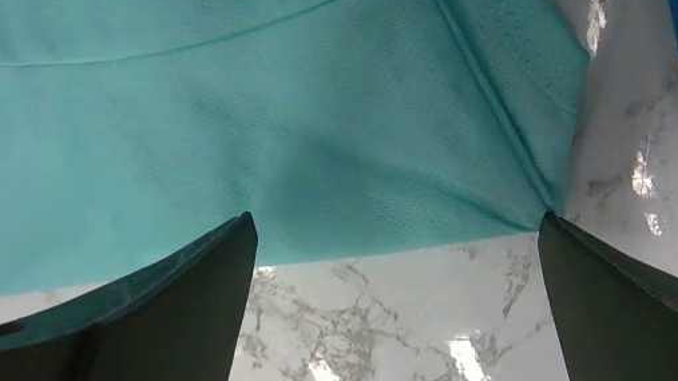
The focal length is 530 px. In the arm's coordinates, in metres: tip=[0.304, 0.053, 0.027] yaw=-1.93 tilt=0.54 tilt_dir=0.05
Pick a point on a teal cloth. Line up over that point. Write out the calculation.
Teal cloth: at (300, 30)
Spot straight below the gripper: (404, 214)
Gap right in the picture ≈ -0.028 m
Gap up in the picture ≈ 0.055 m
Picture right, in the arm's axes = (cos(yaw), sin(yaw)) = (cos(-1.93), sin(-1.93)) = (-0.352, -0.936)
Picture up, in the arm's axes = (-sin(yaw), cos(yaw)) = (0.936, -0.352)
Move = gap right × picture right + gap up × picture up = -0.028 × (-0.352, -0.936) + 0.055 × (0.936, -0.352) = (0.061, 0.007) m
Goal = tip + move = (0.304, 0.053) + (0.061, 0.007) = (0.365, 0.060) m
Distance to move = √(0.061² + 0.007²) = 0.061 m
Lined up before moving (within 0.02 m)? 0.061 ≥ 0.02, so no
